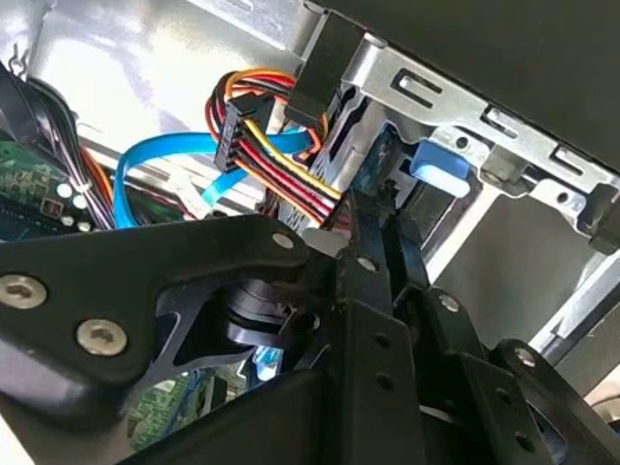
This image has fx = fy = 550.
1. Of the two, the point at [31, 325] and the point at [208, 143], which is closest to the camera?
point at [31, 325]
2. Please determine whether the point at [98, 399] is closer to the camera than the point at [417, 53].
yes
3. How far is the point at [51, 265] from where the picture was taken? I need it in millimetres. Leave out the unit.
82
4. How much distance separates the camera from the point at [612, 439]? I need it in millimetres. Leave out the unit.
101
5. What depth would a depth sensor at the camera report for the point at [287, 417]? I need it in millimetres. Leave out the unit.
79
